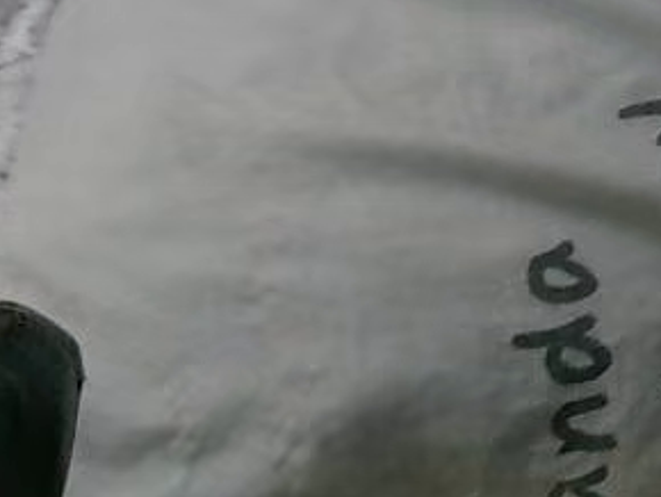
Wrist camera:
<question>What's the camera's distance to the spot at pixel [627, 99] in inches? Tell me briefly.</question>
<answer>Looks like 8.9in.</answer>
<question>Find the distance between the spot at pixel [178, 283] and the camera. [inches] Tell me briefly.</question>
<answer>Somewhere near 9.1in.</answer>
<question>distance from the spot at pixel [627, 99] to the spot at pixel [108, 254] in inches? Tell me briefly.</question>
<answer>approx 5.3in</answer>
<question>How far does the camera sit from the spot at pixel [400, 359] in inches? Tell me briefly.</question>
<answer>Estimated at 8.6in.</answer>
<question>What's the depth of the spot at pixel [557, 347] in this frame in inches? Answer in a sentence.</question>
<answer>That's 8.6in.</answer>
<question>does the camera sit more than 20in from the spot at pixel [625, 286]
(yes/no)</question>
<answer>no</answer>
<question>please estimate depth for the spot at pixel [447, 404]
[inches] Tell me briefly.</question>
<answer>Roughly 8.7in from the viewpoint.</answer>
